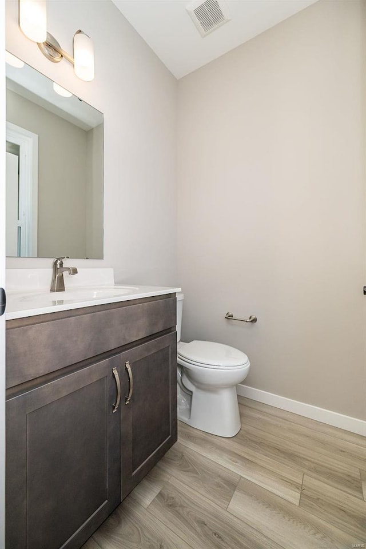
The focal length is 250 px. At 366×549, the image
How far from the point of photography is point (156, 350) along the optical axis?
109 centimetres

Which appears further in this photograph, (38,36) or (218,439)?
(218,439)

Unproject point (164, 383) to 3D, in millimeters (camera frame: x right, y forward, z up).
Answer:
(-84, 1148, -505)

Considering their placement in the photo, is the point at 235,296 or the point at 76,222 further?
the point at 235,296

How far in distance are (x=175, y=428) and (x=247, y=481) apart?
0.39m

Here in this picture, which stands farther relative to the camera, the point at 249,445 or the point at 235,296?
the point at 235,296

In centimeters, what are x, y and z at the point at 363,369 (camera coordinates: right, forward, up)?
(106, 145, -56)

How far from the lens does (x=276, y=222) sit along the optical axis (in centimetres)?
172

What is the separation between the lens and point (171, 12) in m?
1.60

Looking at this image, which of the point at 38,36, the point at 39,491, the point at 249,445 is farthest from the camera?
the point at 249,445

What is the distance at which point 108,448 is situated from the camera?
2.78 feet

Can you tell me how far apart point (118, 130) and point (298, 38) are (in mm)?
1317

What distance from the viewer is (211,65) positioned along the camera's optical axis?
1985 mm

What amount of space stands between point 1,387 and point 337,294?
1.67 meters

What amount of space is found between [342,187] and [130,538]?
76.9 inches

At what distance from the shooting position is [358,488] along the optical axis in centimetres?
110

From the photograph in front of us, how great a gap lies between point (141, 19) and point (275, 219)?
5.27 feet

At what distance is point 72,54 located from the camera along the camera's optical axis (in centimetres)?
128

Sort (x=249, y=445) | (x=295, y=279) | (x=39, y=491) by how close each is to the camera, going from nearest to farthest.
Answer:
(x=39, y=491) < (x=249, y=445) < (x=295, y=279)

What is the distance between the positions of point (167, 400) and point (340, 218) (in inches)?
56.1

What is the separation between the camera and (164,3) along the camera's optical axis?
61.1 inches

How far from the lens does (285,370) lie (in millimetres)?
1711

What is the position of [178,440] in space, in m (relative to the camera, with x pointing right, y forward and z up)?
(-0.03, 1.41, -0.95)
